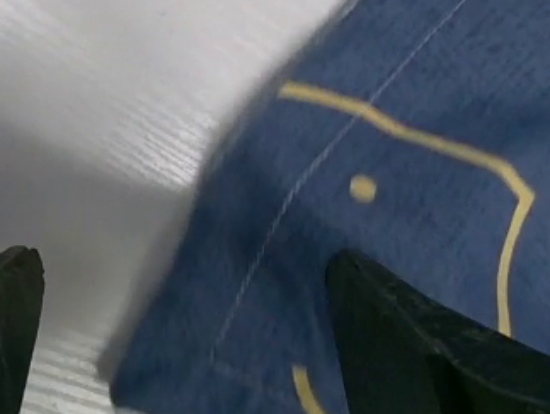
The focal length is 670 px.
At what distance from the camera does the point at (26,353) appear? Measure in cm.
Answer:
13.2
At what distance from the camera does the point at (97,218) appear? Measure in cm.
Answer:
15.7
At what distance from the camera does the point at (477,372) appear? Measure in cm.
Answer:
8.2
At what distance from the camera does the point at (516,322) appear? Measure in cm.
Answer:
20.8
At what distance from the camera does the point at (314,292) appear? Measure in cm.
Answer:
18.2
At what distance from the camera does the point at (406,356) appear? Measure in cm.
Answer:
9.5
